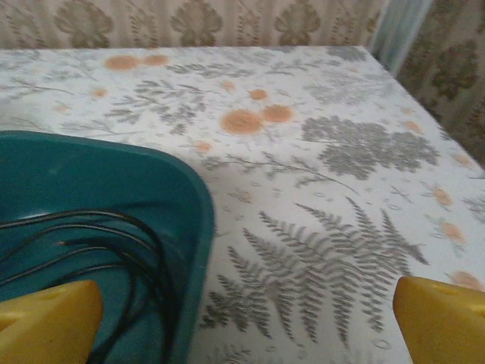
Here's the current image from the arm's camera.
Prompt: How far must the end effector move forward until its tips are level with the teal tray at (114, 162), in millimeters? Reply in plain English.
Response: The fingertips would draw even with the teal tray at (114, 162) after a forward move of 86 mm.

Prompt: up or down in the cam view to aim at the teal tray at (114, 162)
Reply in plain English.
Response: Judging by the wrist camera, the tool tip reaches alignment with the teal tray at (114, 162) by moving up.

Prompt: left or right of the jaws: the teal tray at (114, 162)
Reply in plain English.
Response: With the gripper as reference, the teal tray at (114, 162) sits to the left.

